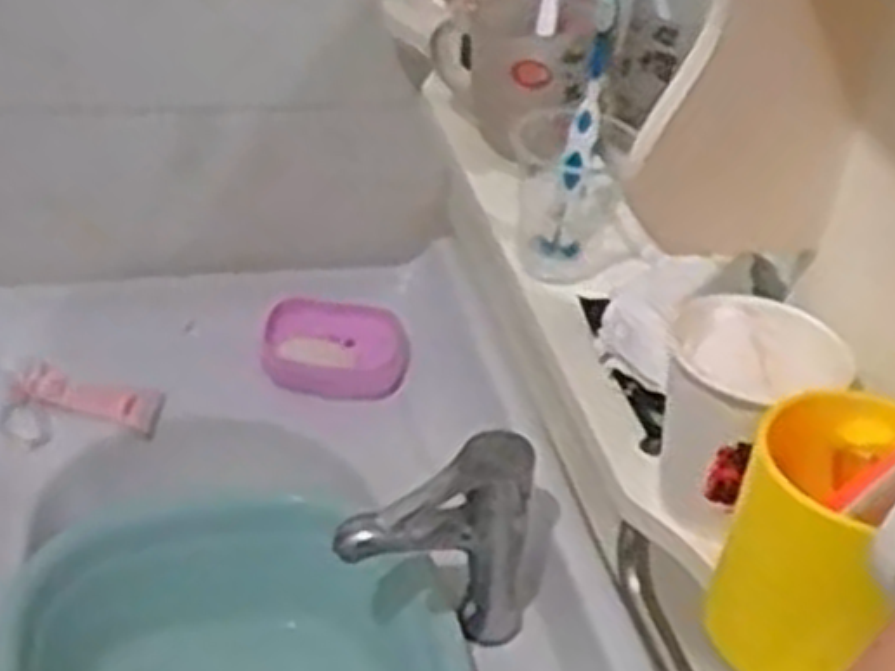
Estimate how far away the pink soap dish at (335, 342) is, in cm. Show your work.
Edges: (261, 342), (409, 359)
True size ~ 13.0 cm
Size in pixels = sqrt((409 - 261)**2 + (359 - 342)**2) = 149 px
Focal length ~ 1350 px
Depth = focal length * true size / size in pixels = 1350 * 13.0 / 149 = 117.8 cm
